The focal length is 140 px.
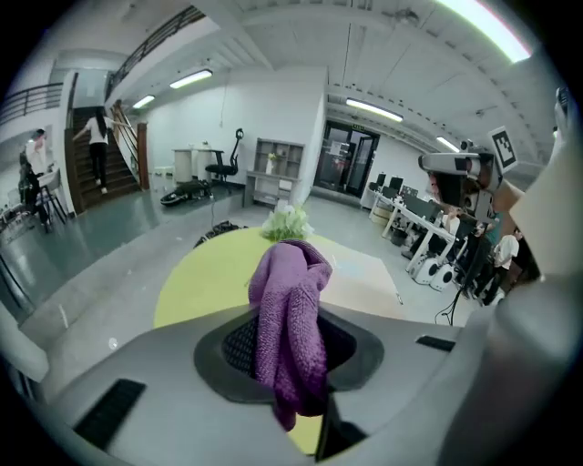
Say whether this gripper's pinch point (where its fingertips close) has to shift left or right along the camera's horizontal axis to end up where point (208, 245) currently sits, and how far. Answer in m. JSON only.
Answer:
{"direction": "left", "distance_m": 0.243}

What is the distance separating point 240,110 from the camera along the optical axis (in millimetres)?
2030

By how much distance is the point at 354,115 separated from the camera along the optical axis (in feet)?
8.987

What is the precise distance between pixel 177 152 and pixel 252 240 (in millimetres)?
3284

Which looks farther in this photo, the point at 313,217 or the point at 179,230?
the point at 313,217

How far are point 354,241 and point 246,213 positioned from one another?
1935mm

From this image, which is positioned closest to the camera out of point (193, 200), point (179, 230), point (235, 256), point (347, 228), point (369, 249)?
point (235, 256)

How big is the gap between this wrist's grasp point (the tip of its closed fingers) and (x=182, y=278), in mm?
289

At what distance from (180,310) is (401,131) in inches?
206.78

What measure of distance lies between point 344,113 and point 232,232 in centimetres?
468.8

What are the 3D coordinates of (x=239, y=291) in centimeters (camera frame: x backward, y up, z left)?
(-26.3, -12.3, 10.1)

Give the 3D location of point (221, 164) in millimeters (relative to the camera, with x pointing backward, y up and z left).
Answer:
(-2045, 1156, 1115)

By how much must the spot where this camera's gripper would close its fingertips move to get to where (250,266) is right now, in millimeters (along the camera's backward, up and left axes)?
(-225, -31, 102)

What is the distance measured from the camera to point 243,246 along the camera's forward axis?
1.322ft

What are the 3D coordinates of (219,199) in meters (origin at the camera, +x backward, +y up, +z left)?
(-1.923, 0.499, 1.027)

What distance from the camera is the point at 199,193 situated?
1.778 meters

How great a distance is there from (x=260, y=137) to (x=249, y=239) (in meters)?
2.536

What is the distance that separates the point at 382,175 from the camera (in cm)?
339.5

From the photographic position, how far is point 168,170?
75.85 inches

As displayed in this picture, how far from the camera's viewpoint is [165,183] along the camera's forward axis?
76.51 inches

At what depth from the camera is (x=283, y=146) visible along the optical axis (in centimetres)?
215.8

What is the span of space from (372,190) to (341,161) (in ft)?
4.780

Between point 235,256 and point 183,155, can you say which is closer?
point 235,256

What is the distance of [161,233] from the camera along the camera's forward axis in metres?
1.097

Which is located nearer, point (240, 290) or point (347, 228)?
point (240, 290)

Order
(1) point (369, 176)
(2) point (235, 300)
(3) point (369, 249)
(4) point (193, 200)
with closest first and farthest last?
(2) point (235, 300) → (4) point (193, 200) → (3) point (369, 249) → (1) point (369, 176)

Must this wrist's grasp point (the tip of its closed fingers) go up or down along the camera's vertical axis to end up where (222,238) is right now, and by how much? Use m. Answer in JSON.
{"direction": "up", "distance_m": 0.034}
